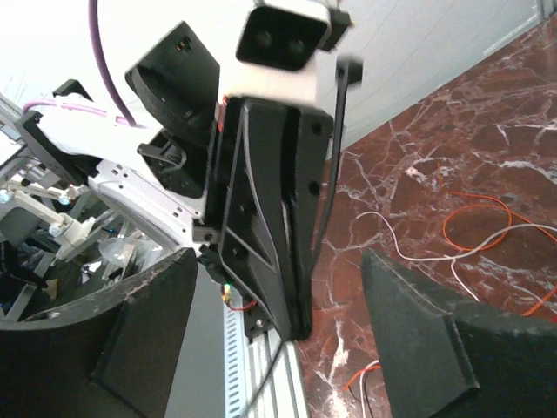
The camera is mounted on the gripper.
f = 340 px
The estimated depth of the point at x=155, y=364 from the camera is 10.0cm.
In this image, the depth of the point at x=505, y=154 is roughly 50.9cm.
The point at x=341, y=401 appears at a camera distance of 40.8cm.
In this image, the depth of the point at x=308, y=50 is roughly 18.2cm.
The segment joining the point at x=308, y=50 and the point at x=341, y=401 has a length of 39.2cm.
Looking through the camera, the point at x=325, y=314 is about 50.7cm away.
The camera is separated from the point at x=200, y=103 by 24.3cm.
The estimated depth of the point at x=78, y=331 from the camera is 6.3cm.
